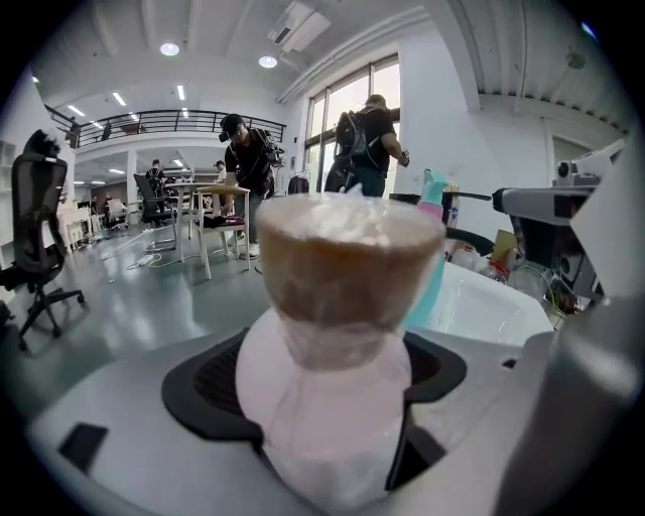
### Assess if the surface at (x=353, y=166) is at a larger distance from the camera than the surface at (x=221, y=246).
no

### Assess if the surface at (x=404, y=182) is at a larger distance from the camera than the surface at (x=323, y=150).
no

### Assess if the surface at (x=422, y=139) is at a larger distance from the camera than the surface at (x=330, y=149).
no

### What's the range from the camera to the surface at (x=210, y=245)?
roughly 1.73m

### How far apart, point to point, are the surface at (x=330, y=149) and the surface at (x=210, y=245)?
roughly 4.20m

